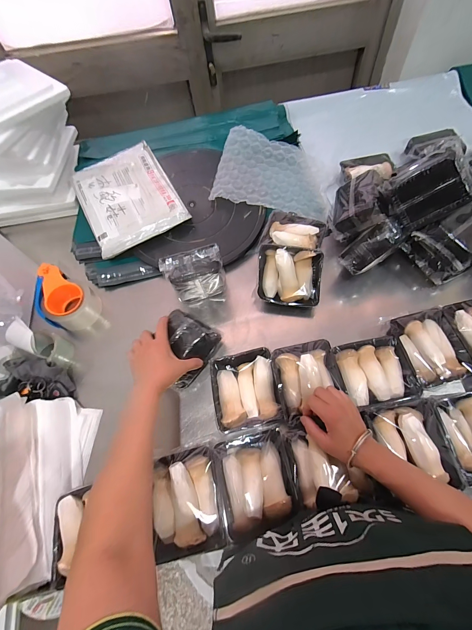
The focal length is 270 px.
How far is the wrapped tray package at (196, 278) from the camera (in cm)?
61.1
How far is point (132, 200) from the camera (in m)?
0.708
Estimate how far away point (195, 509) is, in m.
0.424
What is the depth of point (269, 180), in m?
0.710
